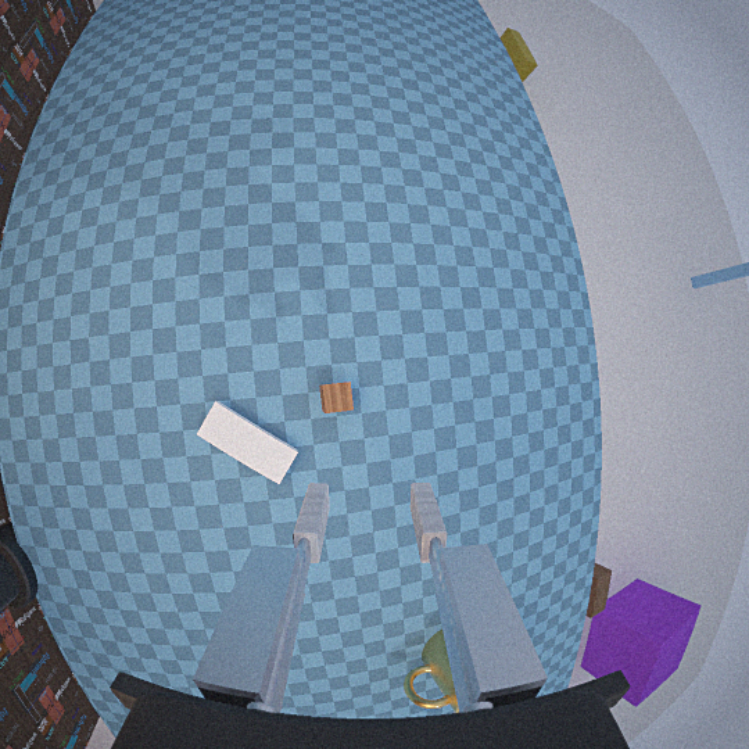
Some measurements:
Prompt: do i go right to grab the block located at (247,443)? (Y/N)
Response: N

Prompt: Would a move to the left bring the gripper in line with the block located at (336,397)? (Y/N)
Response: Y

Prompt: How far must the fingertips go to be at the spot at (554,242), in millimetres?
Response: 400 mm

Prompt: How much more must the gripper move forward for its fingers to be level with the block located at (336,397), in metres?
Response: 0.154 m

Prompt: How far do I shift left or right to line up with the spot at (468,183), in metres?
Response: 0.113 m right

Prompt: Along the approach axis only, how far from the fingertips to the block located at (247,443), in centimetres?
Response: 13.4 cm

